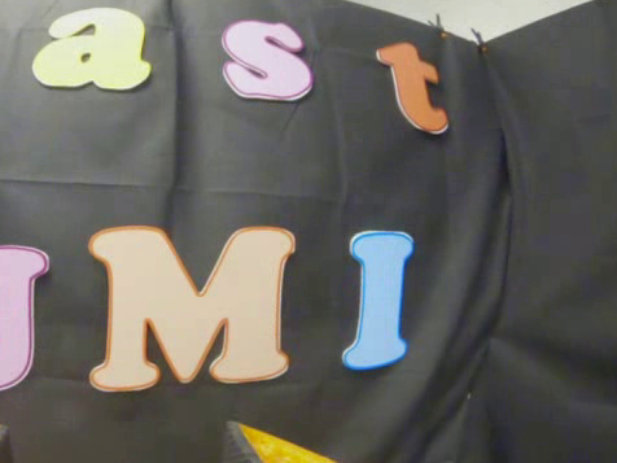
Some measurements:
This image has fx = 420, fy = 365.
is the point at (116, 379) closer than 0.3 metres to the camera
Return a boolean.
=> false
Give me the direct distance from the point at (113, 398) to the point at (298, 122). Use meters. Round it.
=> 0.70 metres
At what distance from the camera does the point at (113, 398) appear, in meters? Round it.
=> 0.60 metres
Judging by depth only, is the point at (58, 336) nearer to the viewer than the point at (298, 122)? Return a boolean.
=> true
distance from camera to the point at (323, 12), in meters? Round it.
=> 0.98 metres
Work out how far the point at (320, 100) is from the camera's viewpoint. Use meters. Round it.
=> 0.89 metres
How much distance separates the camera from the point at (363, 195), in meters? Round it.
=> 0.89 metres
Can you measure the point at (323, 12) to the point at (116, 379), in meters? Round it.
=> 1.07 metres
